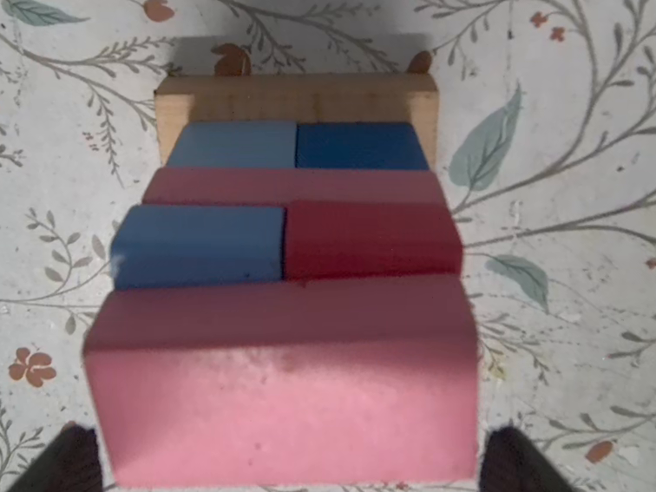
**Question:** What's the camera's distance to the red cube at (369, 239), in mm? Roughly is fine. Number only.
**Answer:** 101

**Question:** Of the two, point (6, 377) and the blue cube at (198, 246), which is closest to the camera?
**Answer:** blue cube at (198, 246)

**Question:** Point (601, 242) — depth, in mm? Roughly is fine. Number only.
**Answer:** 189

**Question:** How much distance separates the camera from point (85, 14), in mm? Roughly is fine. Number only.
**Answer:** 150

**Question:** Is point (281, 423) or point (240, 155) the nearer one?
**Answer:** point (281, 423)

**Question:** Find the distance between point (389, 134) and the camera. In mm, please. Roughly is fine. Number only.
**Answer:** 145

